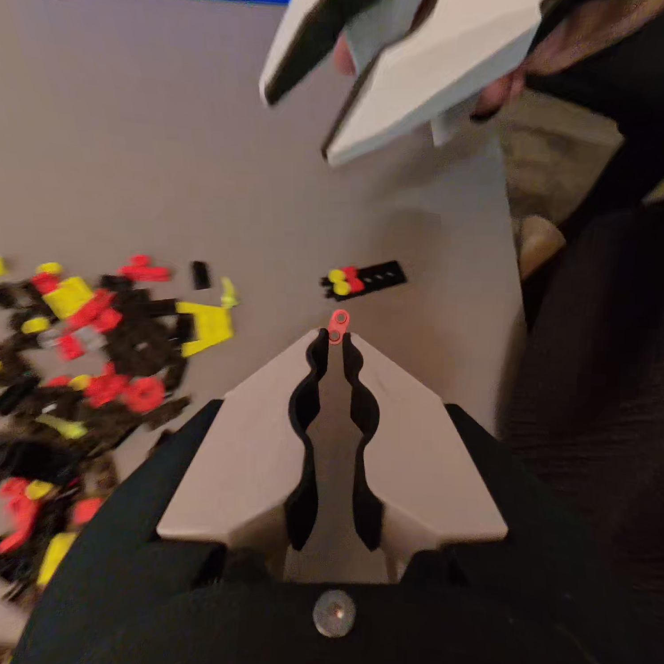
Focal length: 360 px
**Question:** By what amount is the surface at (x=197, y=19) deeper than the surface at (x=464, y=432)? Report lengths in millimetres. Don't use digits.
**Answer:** Two hundred eighteen millimetres.

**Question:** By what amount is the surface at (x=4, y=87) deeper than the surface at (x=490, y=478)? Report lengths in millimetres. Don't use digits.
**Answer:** One hundred seventy-one millimetres.

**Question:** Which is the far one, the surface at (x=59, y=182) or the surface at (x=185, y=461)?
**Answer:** The surface at (x=59, y=182).

